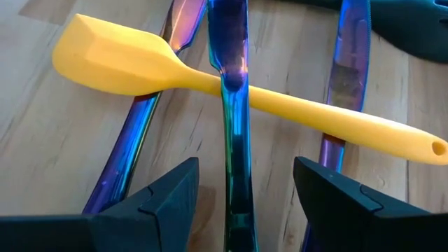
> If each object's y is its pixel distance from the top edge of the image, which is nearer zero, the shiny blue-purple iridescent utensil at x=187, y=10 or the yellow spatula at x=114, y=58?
the shiny blue-purple iridescent utensil
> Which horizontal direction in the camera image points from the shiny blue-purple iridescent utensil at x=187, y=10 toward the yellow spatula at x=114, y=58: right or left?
left
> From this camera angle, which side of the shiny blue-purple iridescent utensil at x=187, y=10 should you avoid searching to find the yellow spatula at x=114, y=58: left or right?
right
